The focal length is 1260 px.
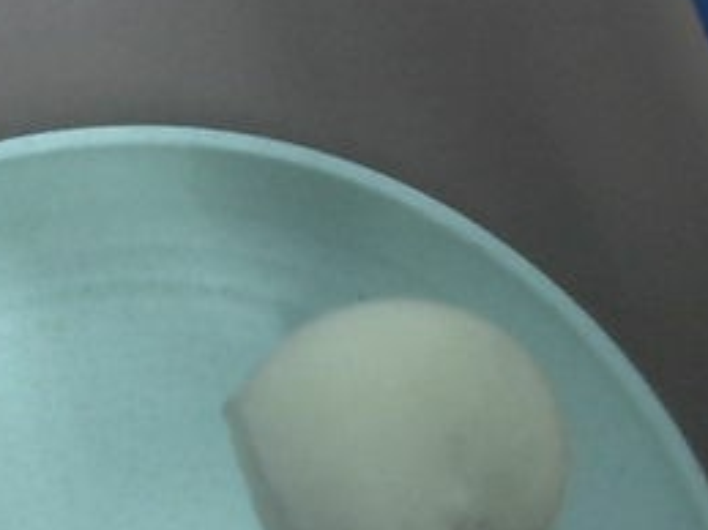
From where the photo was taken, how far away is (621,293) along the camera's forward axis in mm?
236

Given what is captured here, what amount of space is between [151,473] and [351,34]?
8.9 centimetres

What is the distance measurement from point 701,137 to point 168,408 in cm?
11.2

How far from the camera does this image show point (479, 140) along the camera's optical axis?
23.9cm

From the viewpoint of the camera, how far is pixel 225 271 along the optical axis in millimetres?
224

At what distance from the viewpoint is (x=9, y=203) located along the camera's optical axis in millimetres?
211

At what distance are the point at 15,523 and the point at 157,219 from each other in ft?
0.186

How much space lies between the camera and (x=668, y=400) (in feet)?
0.766

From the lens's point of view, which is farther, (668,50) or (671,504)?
(668,50)

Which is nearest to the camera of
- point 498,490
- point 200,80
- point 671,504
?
point 498,490

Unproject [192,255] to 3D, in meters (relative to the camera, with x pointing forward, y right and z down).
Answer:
(0.223, -0.028, -0.002)

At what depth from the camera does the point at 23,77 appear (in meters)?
0.234

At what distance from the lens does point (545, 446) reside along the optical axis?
0.166 m

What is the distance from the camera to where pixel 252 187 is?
0.698 ft

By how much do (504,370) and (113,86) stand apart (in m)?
0.106

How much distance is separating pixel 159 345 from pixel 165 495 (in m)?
0.026

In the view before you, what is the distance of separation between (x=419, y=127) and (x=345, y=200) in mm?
34

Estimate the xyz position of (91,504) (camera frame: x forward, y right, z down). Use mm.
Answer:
(220, -45, 41)

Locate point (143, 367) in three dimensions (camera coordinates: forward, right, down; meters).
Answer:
(0.223, -0.037, 0.018)

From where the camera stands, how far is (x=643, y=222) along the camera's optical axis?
239mm

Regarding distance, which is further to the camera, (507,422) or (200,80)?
(200,80)

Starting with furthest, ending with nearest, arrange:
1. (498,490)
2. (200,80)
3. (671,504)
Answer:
(200,80) → (671,504) → (498,490)
